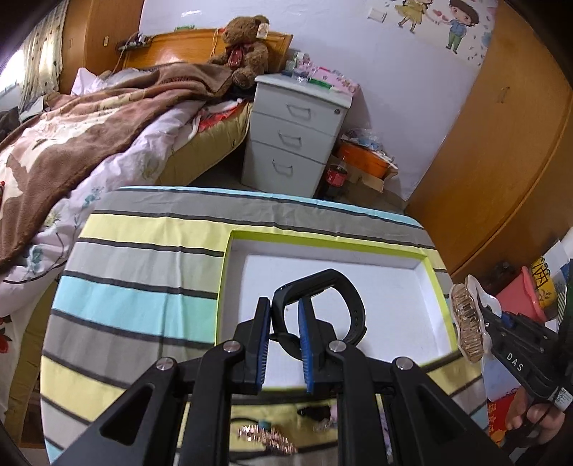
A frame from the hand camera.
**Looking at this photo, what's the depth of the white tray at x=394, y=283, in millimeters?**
Approximately 271 mm.

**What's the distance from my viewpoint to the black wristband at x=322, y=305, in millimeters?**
About 226 mm.

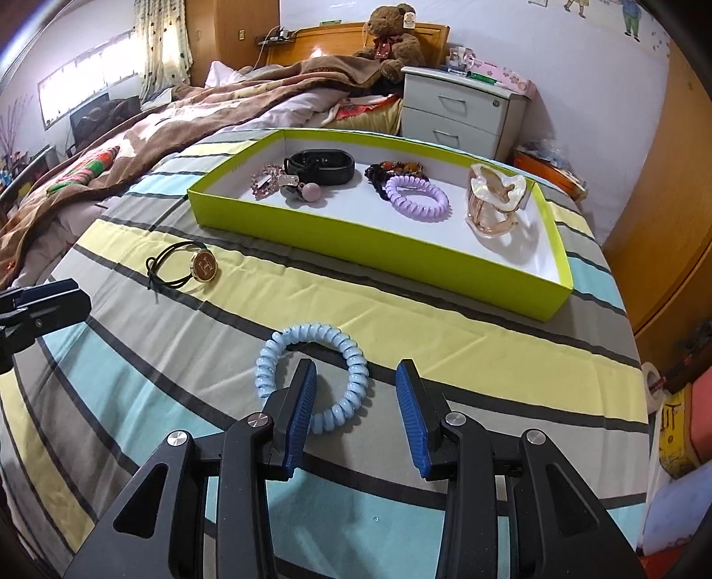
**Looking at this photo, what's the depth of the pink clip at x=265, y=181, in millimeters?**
Approximately 236 mm.

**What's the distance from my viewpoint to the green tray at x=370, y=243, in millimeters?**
About 151 mm.

